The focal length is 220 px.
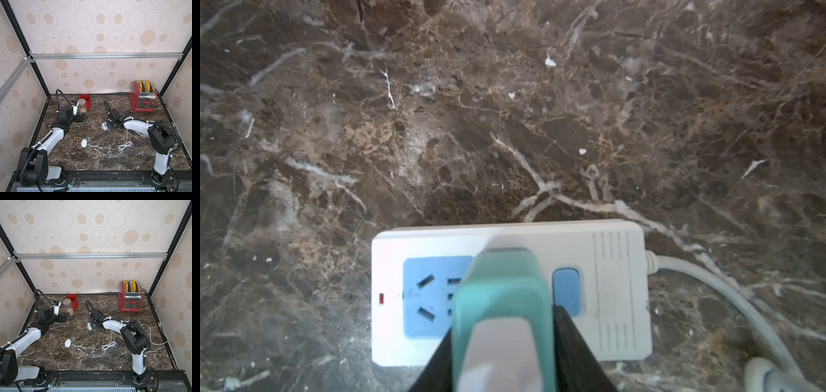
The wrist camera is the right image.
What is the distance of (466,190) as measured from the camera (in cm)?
13.5

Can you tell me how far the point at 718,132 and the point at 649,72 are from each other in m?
0.054

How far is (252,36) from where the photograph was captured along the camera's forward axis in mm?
146

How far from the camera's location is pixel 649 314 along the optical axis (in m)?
0.101

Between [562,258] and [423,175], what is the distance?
95 mm

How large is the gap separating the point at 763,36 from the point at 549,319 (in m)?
0.208

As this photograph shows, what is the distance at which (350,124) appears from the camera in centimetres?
14.0

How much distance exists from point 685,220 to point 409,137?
0.176 m

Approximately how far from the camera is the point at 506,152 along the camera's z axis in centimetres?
13.6

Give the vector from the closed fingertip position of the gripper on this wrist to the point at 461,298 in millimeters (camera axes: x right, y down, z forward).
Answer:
(-15, -24, -34)

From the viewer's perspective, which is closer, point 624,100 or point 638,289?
point 638,289

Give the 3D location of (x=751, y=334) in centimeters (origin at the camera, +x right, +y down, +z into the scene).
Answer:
(13.7, 7.5, 12.5)

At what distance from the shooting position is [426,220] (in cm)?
13.5

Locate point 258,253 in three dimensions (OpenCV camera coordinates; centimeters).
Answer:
(-15.8, 3.4, 13.6)

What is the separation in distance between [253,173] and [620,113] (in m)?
0.236

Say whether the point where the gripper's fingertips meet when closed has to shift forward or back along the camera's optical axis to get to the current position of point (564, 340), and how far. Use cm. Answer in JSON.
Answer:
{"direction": "back", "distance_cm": 2.2}

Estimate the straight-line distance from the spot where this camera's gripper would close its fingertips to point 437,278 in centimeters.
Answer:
3.9

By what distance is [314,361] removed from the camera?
131 millimetres

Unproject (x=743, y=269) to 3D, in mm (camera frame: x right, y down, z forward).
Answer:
(136, 41, 128)

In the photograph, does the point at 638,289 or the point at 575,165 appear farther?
the point at 575,165

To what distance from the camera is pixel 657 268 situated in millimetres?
126

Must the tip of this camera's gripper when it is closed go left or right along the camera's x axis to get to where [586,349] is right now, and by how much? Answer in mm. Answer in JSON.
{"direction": "right", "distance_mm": 23}

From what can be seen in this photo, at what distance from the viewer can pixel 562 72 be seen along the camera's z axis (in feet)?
0.456

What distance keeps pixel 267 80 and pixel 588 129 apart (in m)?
0.212

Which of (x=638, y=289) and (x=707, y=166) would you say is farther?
(x=707, y=166)
